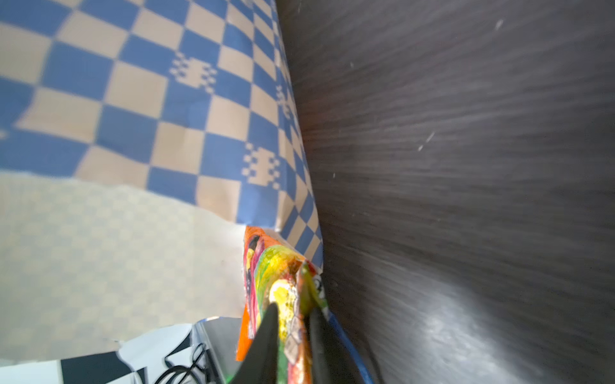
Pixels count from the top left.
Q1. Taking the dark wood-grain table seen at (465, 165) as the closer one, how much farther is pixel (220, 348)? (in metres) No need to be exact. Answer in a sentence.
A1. The additional distance from the camera to pixel (220, 348), beyond the dark wood-grain table seen at (465, 165), is 0.33 meters.

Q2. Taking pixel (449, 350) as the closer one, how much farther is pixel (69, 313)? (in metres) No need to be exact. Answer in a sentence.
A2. The additional distance from the camera to pixel (69, 313), beyond pixel (449, 350), is 0.10 meters.

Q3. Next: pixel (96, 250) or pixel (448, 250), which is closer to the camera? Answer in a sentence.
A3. Between pixel (96, 250) and pixel (448, 250), the lens is nearest to pixel (448, 250).

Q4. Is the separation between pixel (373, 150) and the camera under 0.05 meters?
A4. No

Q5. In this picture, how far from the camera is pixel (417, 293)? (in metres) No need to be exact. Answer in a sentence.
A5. Pixel (417, 293) has a depth from the camera of 0.10 meters.

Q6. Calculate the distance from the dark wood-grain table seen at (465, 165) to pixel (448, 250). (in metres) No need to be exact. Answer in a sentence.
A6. A straight line from the dark wood-grain table seen at (465, 165) to pixel (448, 250) would be 0.03 meters long.

